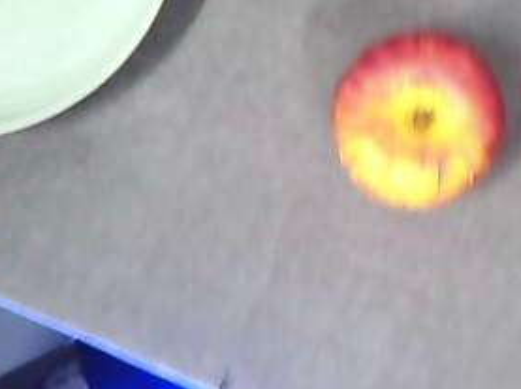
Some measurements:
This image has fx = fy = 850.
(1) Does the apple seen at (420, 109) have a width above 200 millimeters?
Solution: No.
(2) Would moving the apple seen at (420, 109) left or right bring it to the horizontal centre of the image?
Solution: Left.
